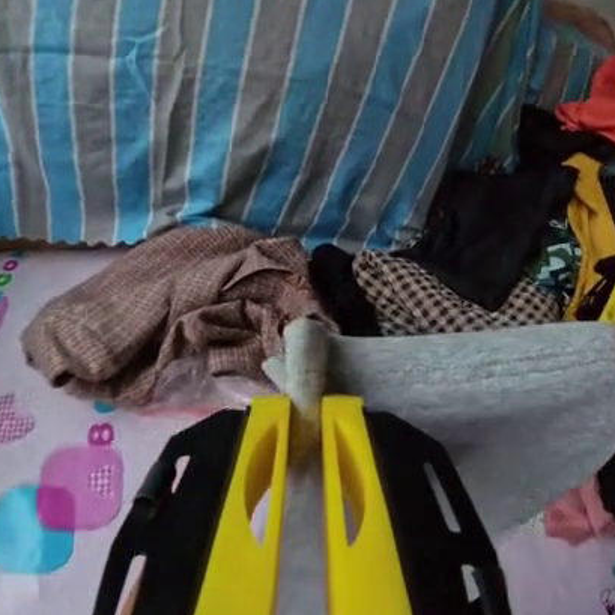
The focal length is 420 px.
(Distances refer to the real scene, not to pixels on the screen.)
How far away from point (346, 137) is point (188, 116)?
0.304m

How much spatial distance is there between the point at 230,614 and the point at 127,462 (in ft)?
2.061

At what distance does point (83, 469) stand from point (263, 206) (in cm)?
62.4

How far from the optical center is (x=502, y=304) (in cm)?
77.7

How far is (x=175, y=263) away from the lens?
0.777m

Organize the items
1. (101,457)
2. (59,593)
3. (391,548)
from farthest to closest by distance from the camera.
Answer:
(101,457) → (59,593) → (391,548)

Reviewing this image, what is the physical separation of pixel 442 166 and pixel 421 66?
250mm

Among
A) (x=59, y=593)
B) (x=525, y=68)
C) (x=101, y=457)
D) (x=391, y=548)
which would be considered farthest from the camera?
(x=525, y=68)

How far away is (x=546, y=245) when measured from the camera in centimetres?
81.7

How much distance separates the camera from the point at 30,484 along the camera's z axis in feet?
1.738

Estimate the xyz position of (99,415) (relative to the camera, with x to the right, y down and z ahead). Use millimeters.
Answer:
(-350, 170, 641)

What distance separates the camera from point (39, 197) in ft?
2.600

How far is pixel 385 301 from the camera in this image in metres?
0.814

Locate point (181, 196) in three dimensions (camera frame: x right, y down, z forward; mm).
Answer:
(-256, -237, 854)

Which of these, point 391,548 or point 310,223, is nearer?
point 391,548

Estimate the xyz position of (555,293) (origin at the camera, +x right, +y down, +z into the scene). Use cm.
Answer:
(51.5, -4.9, 80.9)

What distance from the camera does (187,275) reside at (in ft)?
2.356

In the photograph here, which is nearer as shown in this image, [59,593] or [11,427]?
[59,593]

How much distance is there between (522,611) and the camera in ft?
1.676

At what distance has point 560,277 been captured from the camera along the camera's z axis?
801 millimetres

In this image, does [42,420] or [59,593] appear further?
[42,420]

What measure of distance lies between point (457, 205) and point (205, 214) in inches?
22.69

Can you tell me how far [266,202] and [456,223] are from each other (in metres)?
0.438
